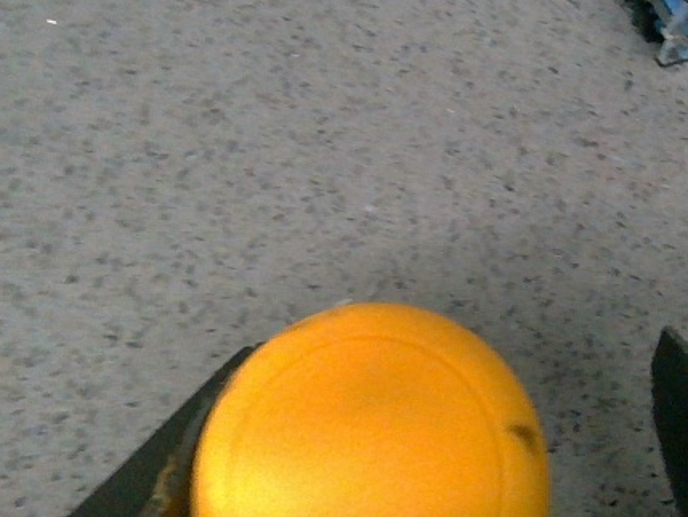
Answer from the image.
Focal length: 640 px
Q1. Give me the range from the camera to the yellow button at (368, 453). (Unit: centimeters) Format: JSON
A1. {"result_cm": 6.7}

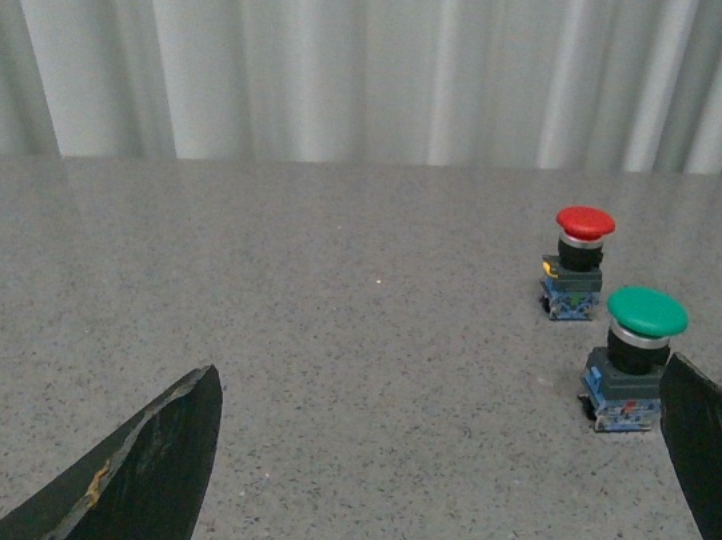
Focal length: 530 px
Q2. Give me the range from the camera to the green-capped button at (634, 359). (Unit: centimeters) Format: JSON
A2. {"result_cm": 26.3}

